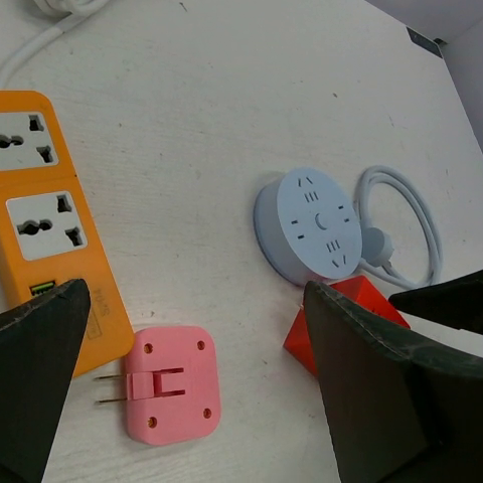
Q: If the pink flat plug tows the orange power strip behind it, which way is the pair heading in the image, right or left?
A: right
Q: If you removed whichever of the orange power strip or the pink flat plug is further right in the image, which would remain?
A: the orange power strip
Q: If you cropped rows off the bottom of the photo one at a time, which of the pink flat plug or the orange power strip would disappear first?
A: the pink flat plug
